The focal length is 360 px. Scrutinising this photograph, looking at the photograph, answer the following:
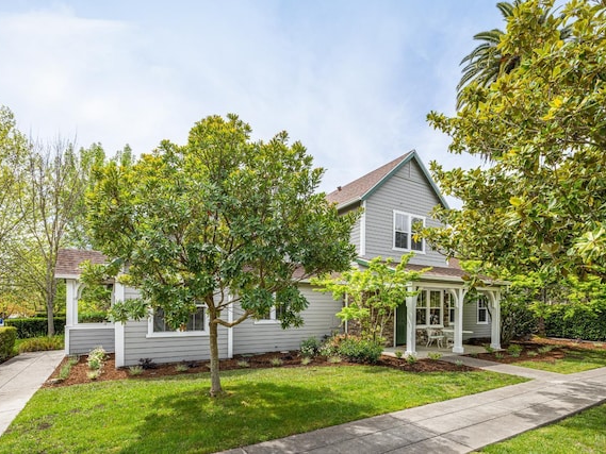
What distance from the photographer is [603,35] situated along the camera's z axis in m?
3.94

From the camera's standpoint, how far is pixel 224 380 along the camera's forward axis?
8043 mm

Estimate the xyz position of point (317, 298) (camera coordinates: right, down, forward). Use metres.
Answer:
(0.55, 2.68, 13.45)

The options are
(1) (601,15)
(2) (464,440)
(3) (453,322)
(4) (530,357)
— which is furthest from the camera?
(3) (453,322)

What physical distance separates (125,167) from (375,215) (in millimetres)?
10554

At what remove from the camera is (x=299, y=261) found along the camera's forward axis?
576cm

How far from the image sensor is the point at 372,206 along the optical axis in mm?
14607

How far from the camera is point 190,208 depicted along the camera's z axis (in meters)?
5.57

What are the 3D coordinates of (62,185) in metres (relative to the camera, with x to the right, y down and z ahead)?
(-10.90, -1.88, 15.80)

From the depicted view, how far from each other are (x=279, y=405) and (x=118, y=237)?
13.0 feet

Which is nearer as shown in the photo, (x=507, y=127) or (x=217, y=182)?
(x=507, y=127)

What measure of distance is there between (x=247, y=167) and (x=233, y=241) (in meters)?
1.32

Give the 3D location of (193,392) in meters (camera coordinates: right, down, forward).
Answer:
(-2.15, 3.25, 6.92)

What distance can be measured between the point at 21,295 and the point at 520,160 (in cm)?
1997

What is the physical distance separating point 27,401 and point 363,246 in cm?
1102

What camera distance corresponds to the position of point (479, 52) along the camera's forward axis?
20.7 m

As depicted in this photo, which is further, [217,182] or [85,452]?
[217,182]

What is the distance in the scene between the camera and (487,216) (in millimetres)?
5074

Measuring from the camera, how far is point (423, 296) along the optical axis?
1478cm

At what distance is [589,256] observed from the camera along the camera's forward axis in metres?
2.82

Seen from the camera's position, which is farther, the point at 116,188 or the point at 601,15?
the point at 116,188

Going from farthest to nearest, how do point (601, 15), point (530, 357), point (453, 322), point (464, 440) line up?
point (453, 322), point (530, 357), point (464, 440), point (601, 15)

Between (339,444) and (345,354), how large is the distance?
227 inches
